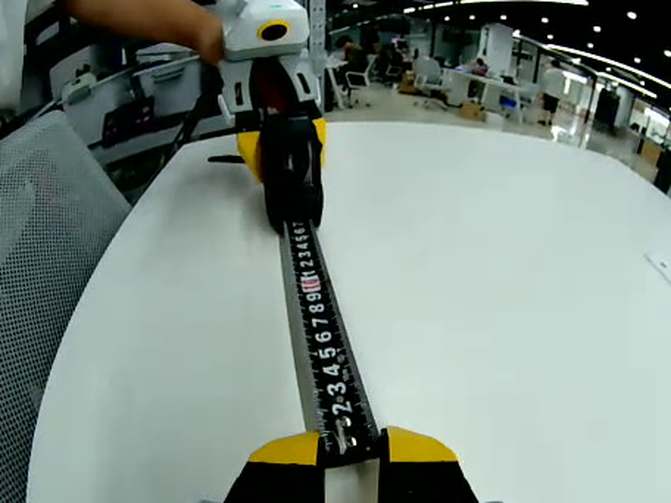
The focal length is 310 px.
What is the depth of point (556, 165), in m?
0.427
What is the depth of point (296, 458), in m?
0.080
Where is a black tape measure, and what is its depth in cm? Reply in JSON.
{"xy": [336, 402], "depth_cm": 12.2}
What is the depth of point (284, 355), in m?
0.154
